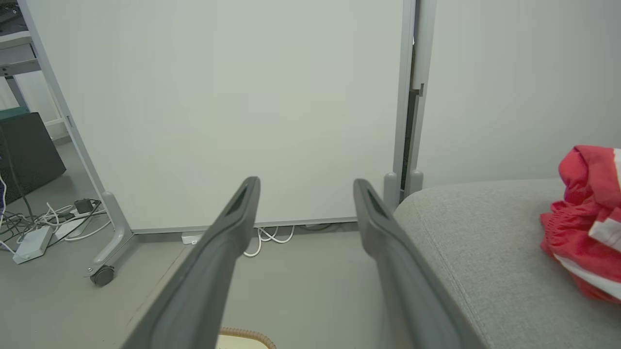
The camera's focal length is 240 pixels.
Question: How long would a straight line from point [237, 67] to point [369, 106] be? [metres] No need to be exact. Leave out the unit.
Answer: 0.37

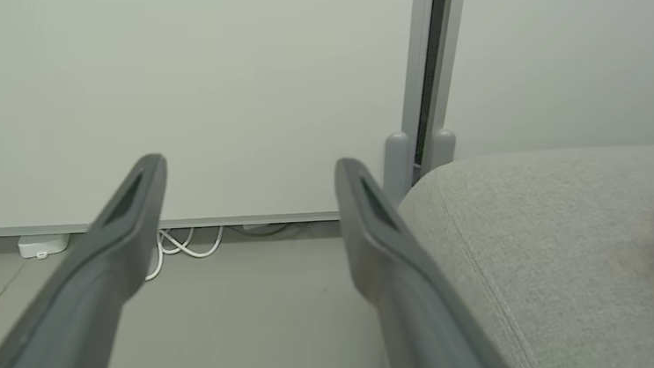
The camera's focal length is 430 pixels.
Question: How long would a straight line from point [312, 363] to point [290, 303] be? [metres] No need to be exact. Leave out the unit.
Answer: 0.12

